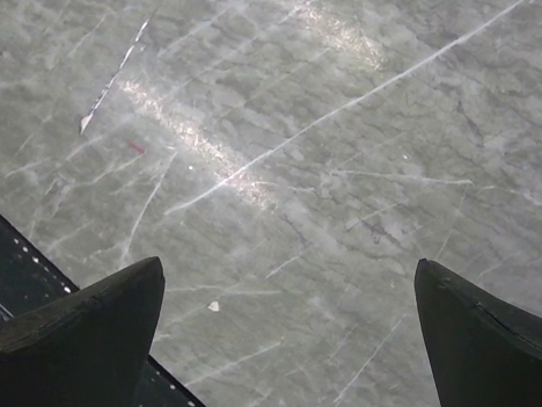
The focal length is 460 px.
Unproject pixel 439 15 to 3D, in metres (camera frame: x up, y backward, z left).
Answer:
(0.121, -0.287, -0.108)

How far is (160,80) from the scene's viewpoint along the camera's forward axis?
35.1 centimetres

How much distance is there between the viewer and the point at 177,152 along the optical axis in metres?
0.35

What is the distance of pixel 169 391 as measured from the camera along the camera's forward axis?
37.5 centimetres

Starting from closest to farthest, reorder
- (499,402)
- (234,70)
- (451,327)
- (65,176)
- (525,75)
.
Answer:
(499,402), (451,327), (525,75), (234,70), (65,176)

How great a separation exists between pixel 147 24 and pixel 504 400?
1.135 feet

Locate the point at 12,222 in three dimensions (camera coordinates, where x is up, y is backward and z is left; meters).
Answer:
(-0.016, -0.407, 0.224)

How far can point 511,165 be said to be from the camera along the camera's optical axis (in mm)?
282

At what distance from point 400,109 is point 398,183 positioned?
50 millimetres

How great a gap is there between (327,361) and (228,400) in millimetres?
90

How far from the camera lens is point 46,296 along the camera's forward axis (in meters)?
0.40

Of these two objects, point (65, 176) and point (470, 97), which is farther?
point (65, 176)

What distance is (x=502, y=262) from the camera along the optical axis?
289 millimetres

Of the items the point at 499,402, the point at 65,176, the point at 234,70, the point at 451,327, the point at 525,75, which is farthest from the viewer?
the point at 65,176

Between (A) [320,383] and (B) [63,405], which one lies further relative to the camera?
(A) [320,383]

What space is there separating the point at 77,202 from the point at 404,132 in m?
0.27

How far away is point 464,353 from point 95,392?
85 mm

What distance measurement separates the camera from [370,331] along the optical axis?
0.32 meters

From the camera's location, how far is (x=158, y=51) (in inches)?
13.74

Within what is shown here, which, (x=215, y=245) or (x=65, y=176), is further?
(x=65, y=176)

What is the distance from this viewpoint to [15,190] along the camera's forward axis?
403 mm

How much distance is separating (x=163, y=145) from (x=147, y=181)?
32 mm

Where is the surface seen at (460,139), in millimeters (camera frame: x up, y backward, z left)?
(42, -290, -124)
